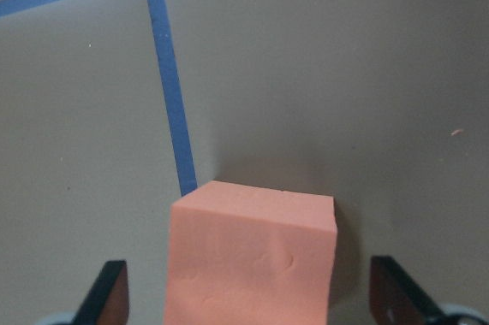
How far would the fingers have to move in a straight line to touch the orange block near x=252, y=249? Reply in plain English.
Straight-line range from the fingertips to the orange block near x=252, y=249: 21 millimetres.

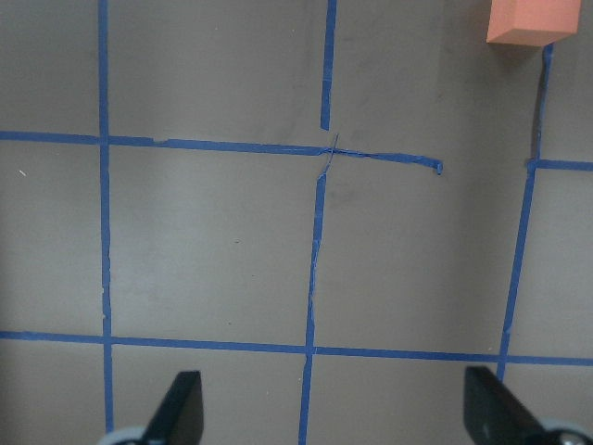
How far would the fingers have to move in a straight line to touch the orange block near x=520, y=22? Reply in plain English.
Straight-line range from the fingertips to the orange block near x=520, y=22: 402 millimetres.

